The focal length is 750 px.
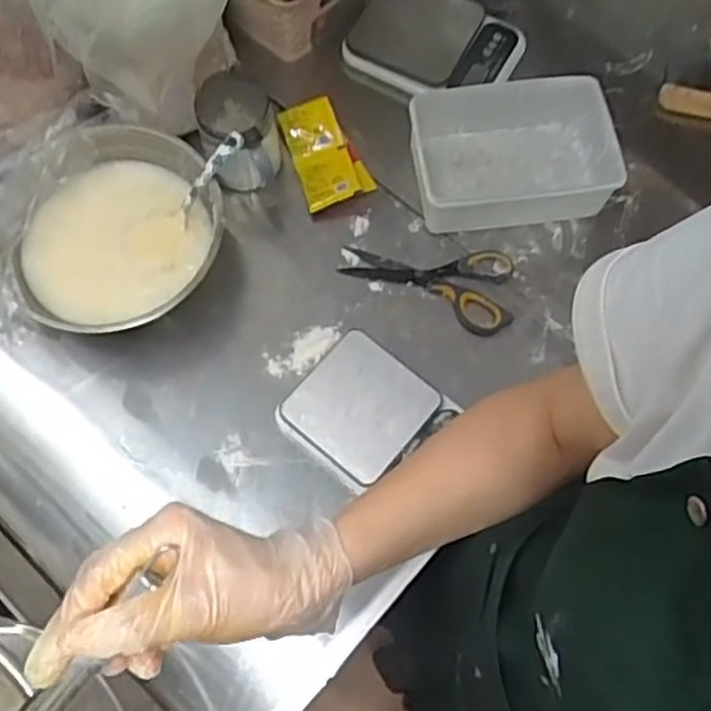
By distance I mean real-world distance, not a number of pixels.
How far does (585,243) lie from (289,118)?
1.215ft

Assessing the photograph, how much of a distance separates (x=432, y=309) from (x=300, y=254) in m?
0.162

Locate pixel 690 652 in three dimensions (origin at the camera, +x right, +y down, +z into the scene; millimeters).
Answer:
(133, 118, 297)

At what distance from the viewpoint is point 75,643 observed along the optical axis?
0.341 m

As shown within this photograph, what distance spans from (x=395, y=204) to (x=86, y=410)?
0.409m

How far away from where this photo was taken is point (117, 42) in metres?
0.757

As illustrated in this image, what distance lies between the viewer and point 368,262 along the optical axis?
832 millimetres

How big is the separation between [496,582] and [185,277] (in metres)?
0.437

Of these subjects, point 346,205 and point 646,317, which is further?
point 346,205

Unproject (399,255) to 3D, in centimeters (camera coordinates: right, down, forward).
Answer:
(4.9, -11.2, 83.5)

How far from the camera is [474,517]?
471 mm

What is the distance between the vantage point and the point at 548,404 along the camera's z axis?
19.07 inches

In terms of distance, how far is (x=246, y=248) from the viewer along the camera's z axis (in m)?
0.873

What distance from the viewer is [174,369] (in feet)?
2.642

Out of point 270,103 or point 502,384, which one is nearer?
point 502,384

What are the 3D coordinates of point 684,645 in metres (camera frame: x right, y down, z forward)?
(0.132, 0.116, 0.300)

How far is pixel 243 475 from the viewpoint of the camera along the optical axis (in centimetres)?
76.4

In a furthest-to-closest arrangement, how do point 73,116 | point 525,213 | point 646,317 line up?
point 525,213 > point 73,116 > point 646,317

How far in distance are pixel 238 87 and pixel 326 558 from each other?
0.602m

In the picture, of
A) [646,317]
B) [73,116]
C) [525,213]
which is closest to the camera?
[646,317]

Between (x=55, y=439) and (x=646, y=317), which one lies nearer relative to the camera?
(x=646, y=317)

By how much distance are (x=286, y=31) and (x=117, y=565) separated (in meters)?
0.716

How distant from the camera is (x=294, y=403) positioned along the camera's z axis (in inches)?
29.42
